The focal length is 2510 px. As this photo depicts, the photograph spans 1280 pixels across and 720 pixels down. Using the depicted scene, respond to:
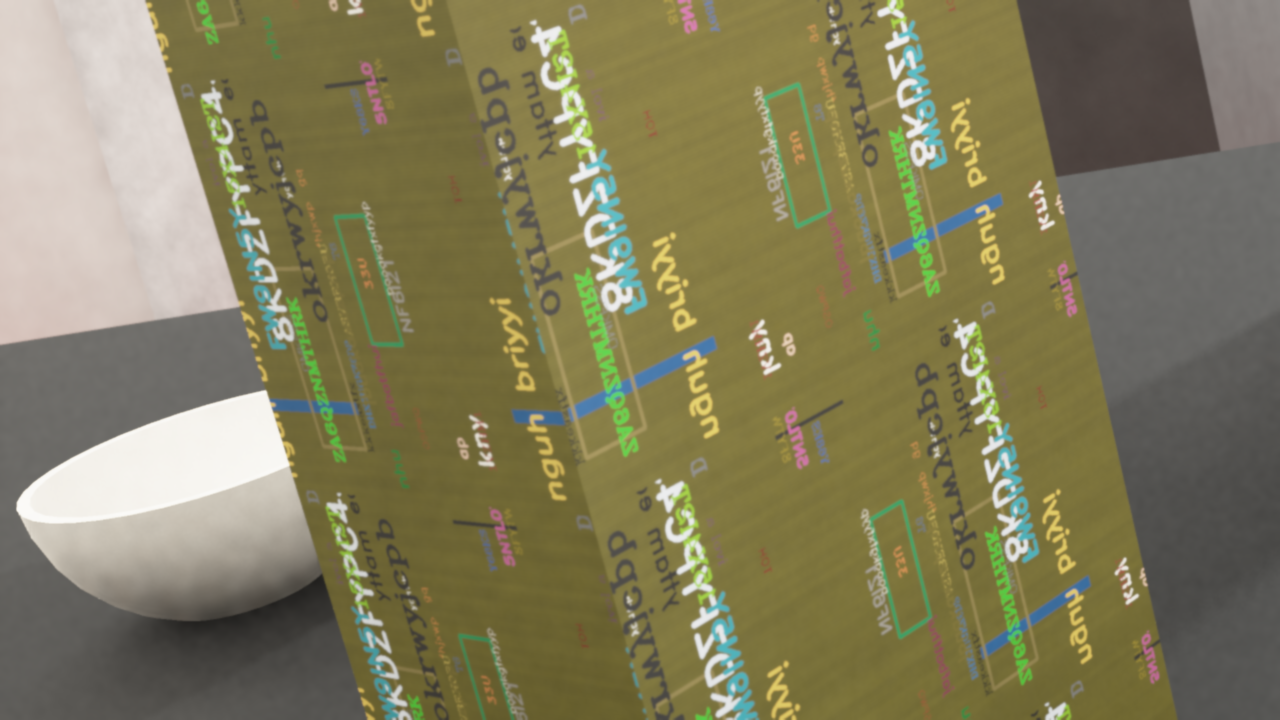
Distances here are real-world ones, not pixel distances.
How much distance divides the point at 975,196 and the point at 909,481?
41 mm

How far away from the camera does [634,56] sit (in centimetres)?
30.3

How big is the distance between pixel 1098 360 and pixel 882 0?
0.286 meters

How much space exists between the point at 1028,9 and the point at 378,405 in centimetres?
133.2

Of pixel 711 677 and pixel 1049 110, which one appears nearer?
pixel 711 677

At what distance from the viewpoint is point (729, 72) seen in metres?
0.314

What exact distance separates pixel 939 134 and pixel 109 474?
0.341 metres

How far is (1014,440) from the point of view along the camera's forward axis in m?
0.351

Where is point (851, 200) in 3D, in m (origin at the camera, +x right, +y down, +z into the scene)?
(0.028, -0.021, 0.329)

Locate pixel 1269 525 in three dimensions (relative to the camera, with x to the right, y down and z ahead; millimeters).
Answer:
(119, 31, 472)

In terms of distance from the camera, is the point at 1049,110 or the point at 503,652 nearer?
the point at 503,652

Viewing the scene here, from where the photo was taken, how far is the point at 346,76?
0.304 meters

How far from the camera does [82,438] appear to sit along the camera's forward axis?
31.96 inches

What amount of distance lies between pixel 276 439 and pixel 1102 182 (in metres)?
0.289

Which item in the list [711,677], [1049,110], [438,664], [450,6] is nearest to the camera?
[450,6]

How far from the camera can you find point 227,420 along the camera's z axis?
0.639 metres

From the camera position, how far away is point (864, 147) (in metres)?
0.330

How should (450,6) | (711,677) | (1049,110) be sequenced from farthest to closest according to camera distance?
(1049,110)
(711,677)
(450,6)

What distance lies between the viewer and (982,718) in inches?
13.67

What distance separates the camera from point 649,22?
30.5cm

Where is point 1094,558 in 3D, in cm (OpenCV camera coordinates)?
(6.6, 2.9, 36.3)

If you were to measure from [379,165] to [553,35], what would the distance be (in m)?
0.028

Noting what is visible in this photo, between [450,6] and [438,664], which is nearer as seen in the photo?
[450,6]
